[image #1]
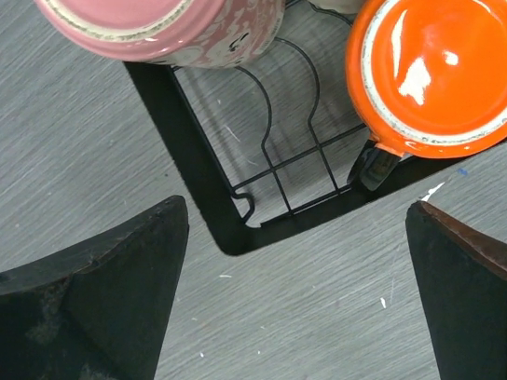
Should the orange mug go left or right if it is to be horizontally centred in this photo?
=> Left.
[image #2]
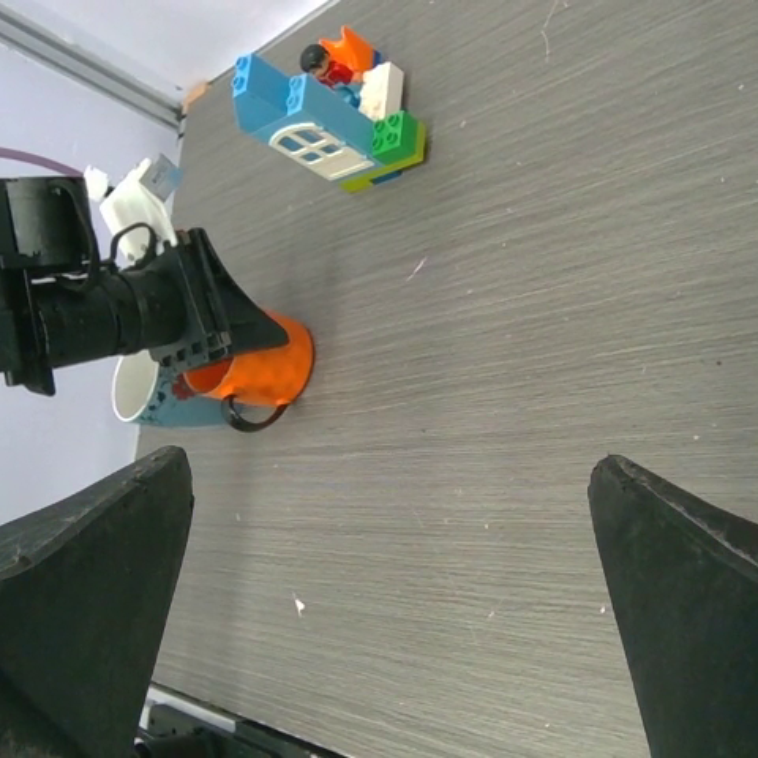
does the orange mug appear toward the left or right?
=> Left.
